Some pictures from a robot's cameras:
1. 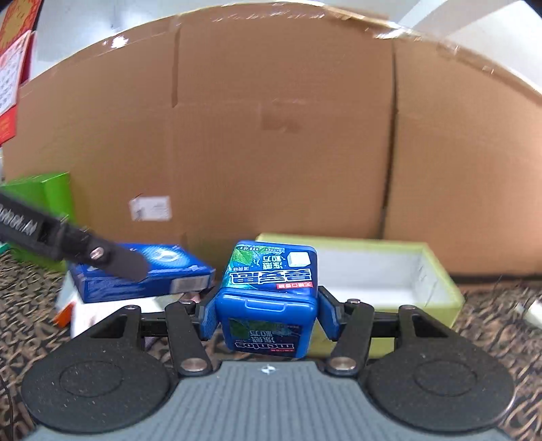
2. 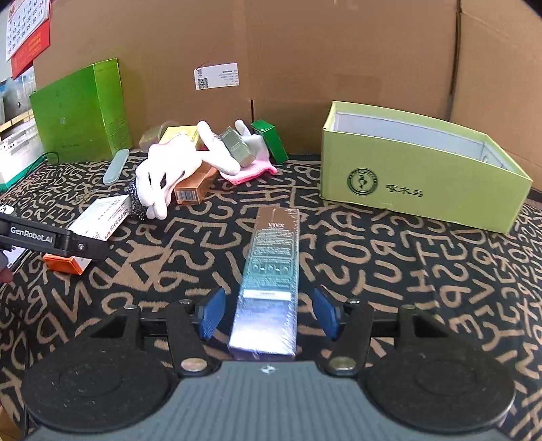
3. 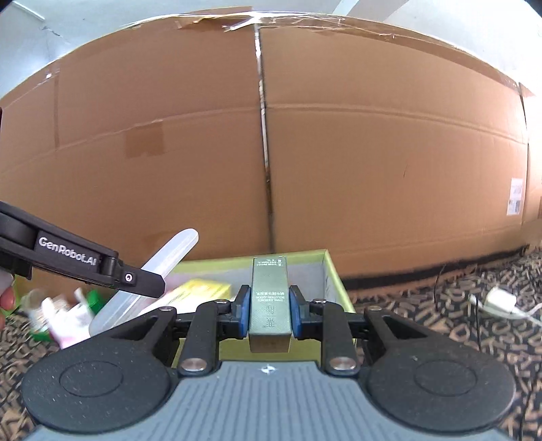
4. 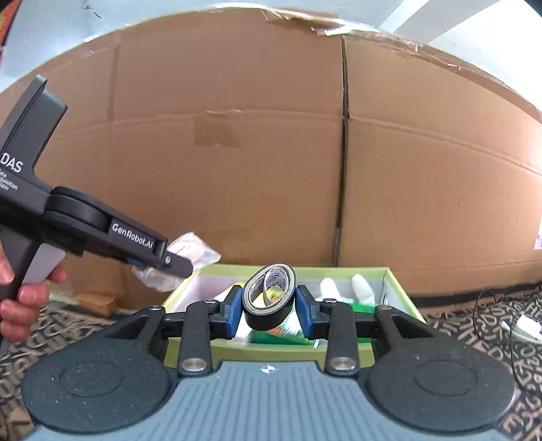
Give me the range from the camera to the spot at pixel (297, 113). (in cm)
31.0
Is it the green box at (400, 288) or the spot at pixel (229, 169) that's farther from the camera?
spot at pixel (229, 169)
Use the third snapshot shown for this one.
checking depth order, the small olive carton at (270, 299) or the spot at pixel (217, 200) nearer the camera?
small olive carton at (270, 299)
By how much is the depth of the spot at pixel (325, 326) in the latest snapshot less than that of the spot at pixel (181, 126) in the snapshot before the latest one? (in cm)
22.7
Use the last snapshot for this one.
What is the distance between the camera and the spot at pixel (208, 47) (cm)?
27.8
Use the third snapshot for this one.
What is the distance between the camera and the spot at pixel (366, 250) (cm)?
39.0
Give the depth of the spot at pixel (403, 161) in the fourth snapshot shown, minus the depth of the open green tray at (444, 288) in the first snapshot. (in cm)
5.3
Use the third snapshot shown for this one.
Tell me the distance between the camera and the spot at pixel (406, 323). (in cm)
7.4
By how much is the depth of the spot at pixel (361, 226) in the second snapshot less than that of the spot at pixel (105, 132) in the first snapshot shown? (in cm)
11.4
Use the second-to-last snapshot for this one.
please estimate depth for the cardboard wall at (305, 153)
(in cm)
33.8
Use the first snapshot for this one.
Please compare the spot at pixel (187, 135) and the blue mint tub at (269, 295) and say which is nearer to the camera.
blue mint tub at (269, 295)
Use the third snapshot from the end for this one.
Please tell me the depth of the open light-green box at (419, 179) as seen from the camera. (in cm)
23.6
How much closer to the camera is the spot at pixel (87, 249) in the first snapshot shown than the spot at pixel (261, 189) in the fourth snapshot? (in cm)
25.0
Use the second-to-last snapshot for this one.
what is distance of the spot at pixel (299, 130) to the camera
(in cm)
32.8
